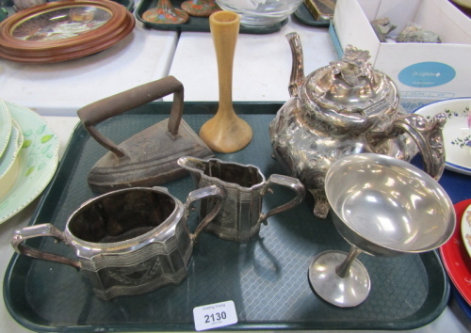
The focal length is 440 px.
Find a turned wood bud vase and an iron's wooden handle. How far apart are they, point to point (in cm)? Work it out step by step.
Turned wood bud vase: at (226, 116), depth ~ 58.7 cm
Iron's wooden handle: at (130, 103), depth ~ 51.5 cm
Offset across the image ~ 11.2 cm
Depth offset = 58.7 - 51.5 = 7.2 cm
Straight-line distance = sqrt(offset across the image**2 + depth offset**2) = sqrt(11.2**2 + 7.2**2) = 13.3 cm
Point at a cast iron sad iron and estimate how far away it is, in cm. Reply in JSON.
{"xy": [143, 145], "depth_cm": 56.1}
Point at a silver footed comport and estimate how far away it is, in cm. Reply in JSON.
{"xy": [377, 221], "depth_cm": 44.9}
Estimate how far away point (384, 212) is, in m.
0.453
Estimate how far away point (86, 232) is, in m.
0.454
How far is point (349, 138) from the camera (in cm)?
46.9
